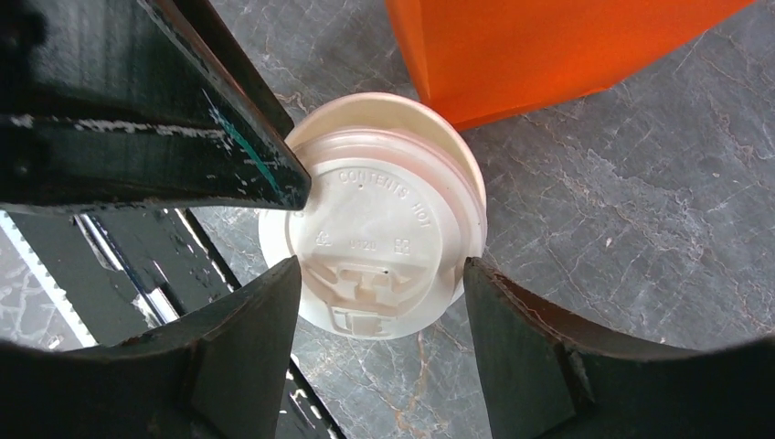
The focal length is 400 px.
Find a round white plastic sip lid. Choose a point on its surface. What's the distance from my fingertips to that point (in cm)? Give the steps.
Where the fingertips would meet: at (381, 265), depth ≈ 15.0 cm
Round white plastic sip lid: at (386, 232), depth ≈ 14.4 cm
Forward = object depth − fingertip depth = 14.4 − 15.0 = -0.6 cm
Right of the fingertips ≈ 0.2 cm
Down from the fingertips ≈ -1.2 cm
Straight-line distance = √(forward² + right² + down²) = √((-0.6)² + 0.2² + (-1.2)²) = 1.4 cm
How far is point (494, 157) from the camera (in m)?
0.258
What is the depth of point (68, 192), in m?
0.099
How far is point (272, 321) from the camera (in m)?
0.110
